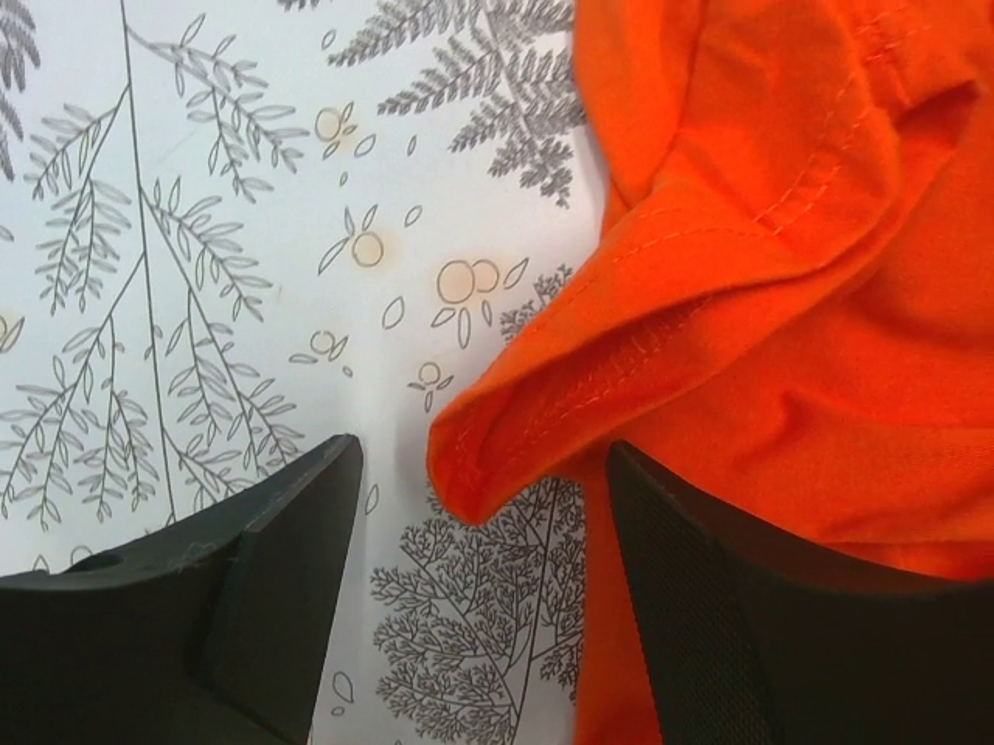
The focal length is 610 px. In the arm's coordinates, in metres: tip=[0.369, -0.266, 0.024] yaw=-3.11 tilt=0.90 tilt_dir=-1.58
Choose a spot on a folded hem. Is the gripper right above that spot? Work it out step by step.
Folded hem: at (622, 357)
Where the gripper would land: (479, 451)
Gap right in the image ≈ 0.026 m
Gap up in the image ≈ 0.021 m
Image right, in the arm's axes = (cos(yaw), sin(yaw)) = (cos(-3.11), sin(-3.11)) = (-1.000, -0.032)
Image up, in the arm's axes = (-sin(yaw), cos(yaw)) = (0.032, -1.000)
Move = gap right × image right + gap up × image up = 0.026 × (-1.000, -0.032) + 0.021 × (0.032, -1.000) = (-0.025, -0.022) m
Target = tip + move = (0.369, -0.266) + (-0.025, -0.022) = (0.344, -0.288) m
Distance to move = √((-0.025)² + (-0.022)²) = 0.033 m
Lined up (within 0.02 m)? 0.033 ≥ 0.02, so no
